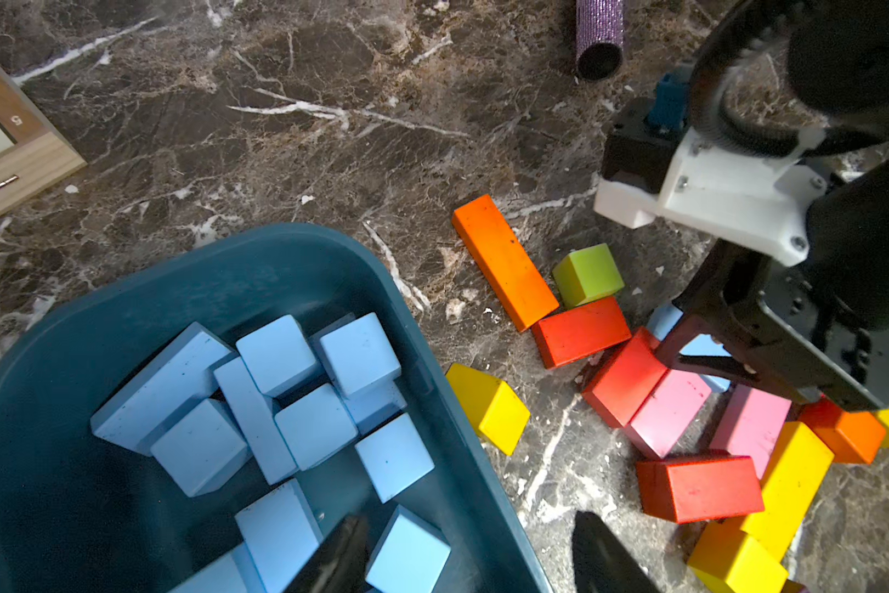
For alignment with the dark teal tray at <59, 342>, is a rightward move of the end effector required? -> No.
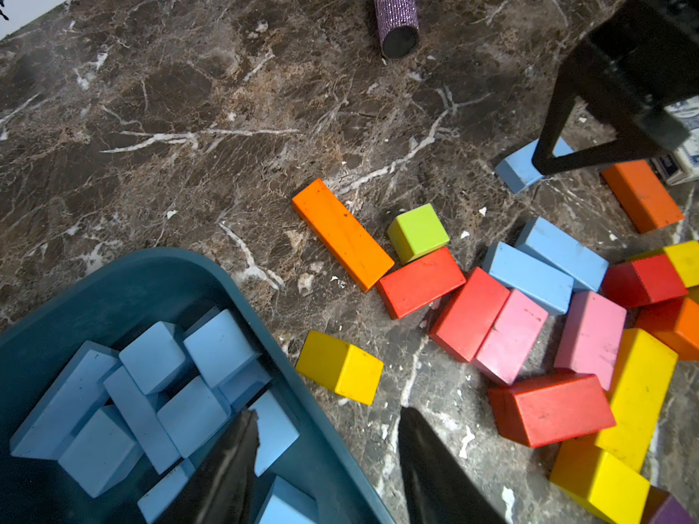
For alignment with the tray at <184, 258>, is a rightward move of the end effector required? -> No.
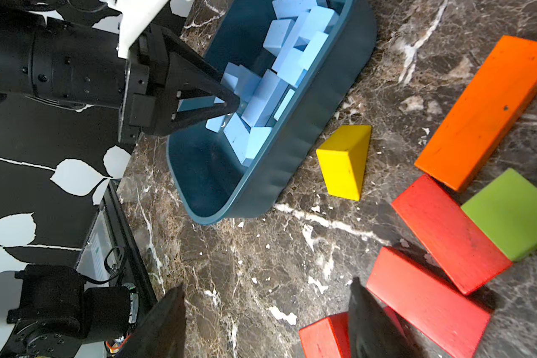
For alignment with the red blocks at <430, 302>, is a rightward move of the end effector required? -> Yes.
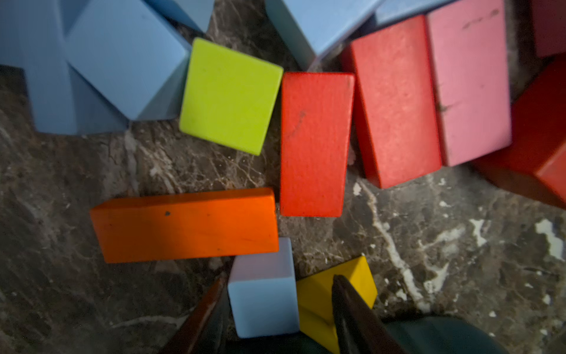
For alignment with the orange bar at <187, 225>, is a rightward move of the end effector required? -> No.
